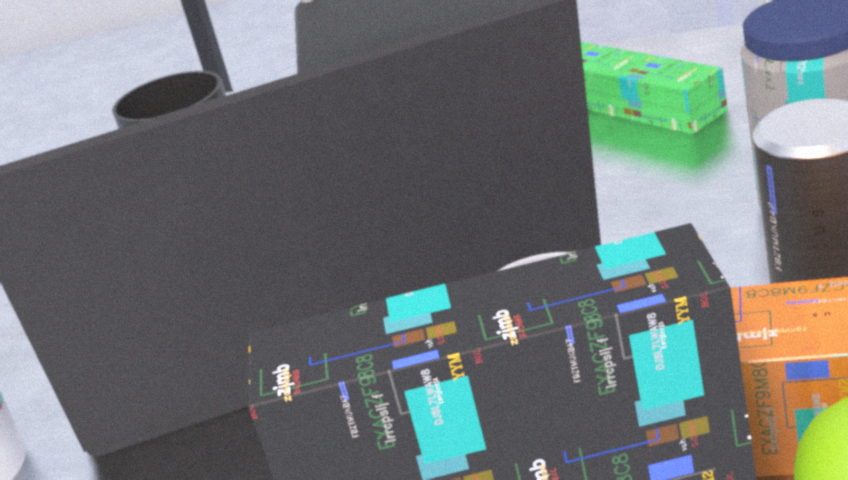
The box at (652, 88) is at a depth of one hundred six centimetres.
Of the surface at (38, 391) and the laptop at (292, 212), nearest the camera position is the laptop at (292, 212).
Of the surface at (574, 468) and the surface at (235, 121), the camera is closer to the surface at (574, 468).
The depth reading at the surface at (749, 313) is seventy-one centimetres.
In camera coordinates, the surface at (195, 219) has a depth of seventy-seven centimetres.
